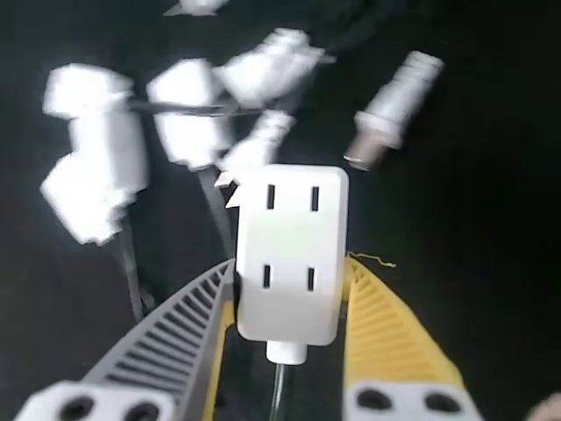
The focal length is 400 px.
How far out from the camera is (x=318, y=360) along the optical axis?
192mm

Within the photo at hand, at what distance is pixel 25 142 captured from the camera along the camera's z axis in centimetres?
29.5

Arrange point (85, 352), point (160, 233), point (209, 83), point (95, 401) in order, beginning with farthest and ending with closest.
point (85, 352) → point (160, 233) → point (209, 83) → point (95, 401)

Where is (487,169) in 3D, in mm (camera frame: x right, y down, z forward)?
(88, -15, 163)

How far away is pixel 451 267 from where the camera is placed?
16.8 centimetres

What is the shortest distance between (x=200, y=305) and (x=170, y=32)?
192 millimetres

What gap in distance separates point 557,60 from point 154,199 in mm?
207

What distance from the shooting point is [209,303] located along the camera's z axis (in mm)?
103

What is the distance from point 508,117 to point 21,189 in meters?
0.313

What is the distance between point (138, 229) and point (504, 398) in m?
0.205

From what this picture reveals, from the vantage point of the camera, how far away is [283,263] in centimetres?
11.4

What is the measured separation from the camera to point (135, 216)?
24.6 cm

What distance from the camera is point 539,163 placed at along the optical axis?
0.155 metres

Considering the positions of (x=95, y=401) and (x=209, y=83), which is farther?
(x=209, y=83)

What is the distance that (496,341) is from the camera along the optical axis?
160 millimetres

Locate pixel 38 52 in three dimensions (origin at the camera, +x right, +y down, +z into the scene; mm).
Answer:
(-170, -112, 291)

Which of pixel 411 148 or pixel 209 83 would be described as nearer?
pixel 411 148

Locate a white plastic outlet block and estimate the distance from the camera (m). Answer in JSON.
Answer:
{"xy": [288, 223], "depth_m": 0.115}
